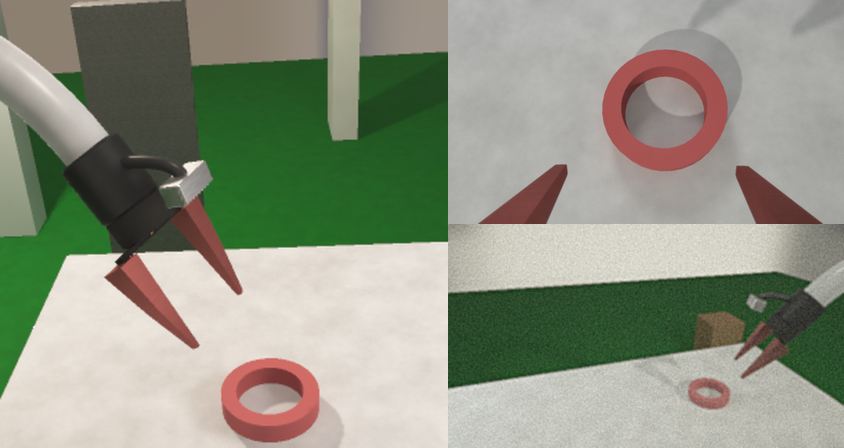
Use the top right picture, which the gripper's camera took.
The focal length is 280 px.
Question: Can you measure the surface at (567,103) to the surface at (679,105)? In cm, please. Number only.
Answer: 11.2

Question: Can you measure the surface at (750,77) to the surface at (663,84)? In cm, please. Number only.
Answer: 8.5

Question: Can you measure the surface at (643,28) to the surface at (639,209)? In cm, please. Number only.
Answer: 18.3

